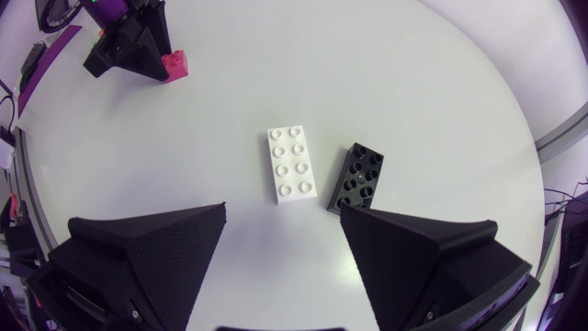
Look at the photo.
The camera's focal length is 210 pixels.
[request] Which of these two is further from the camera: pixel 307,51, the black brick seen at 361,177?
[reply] pixel 307,51
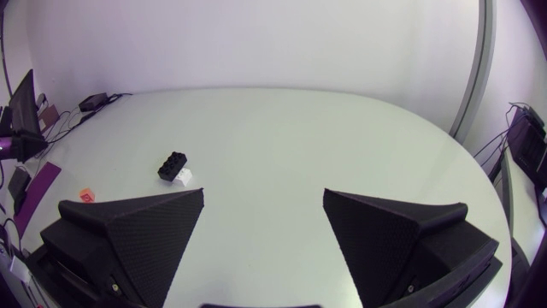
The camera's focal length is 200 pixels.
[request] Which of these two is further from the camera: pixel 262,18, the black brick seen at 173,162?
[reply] pixel 262,18
